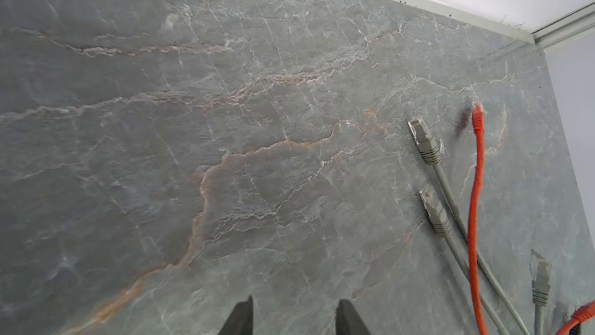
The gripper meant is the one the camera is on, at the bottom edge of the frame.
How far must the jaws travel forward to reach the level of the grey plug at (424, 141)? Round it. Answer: around 15 centimeters
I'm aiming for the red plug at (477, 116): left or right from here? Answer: right
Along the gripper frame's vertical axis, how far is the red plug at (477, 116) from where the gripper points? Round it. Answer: up: 2 centimeters
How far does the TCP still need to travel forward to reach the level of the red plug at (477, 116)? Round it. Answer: around 20 centimeters
